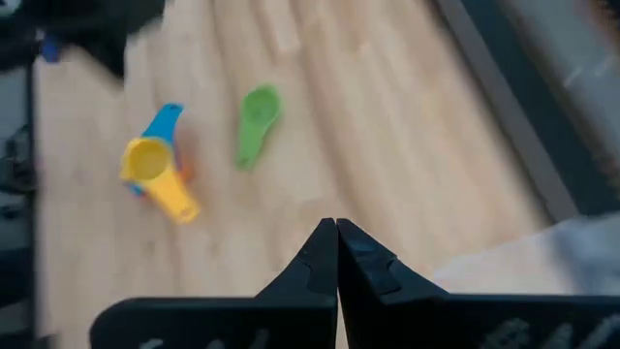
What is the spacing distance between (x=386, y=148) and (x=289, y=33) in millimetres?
276

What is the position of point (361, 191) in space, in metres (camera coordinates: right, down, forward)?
(0.082, 0.023, 0.481)

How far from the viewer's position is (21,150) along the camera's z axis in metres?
0.498

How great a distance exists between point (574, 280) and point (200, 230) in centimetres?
53.1

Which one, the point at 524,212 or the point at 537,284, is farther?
the point at 524,212

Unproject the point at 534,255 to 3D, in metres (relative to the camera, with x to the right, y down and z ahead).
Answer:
(0.323, 0.113, 0.446)

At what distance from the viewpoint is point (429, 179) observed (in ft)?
1.592

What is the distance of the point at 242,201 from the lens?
0.478 meters

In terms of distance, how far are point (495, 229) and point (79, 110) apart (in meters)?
0.690

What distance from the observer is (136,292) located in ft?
1.442

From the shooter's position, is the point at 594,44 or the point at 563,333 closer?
the point at 563,333

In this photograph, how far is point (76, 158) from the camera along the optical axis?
19.73 inches

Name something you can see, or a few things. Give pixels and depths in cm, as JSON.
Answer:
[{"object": "green cup", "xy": [257, 114], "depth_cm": 50.0}]

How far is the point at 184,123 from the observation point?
1.701 feet

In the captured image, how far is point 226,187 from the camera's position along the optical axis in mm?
485

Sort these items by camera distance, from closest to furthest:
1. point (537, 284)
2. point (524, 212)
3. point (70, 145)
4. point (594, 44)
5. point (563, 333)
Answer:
point (563, 333) < point (537, 284) < point (524, 212) < point (70, 145) < point (594, 44)

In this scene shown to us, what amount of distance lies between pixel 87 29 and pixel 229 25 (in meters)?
0.360

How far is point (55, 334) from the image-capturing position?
1.388 feet
